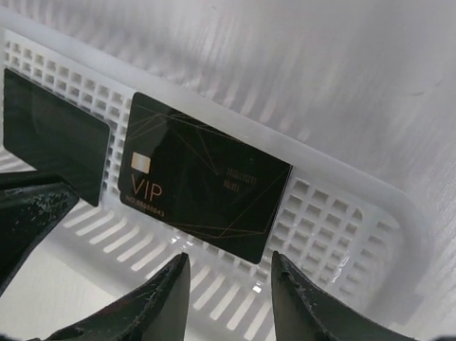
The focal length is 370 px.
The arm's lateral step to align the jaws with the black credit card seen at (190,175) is 20mm left.
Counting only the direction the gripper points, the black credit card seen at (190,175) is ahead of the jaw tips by 48mm.
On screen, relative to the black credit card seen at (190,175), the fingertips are lower.
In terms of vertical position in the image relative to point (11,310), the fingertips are further up.
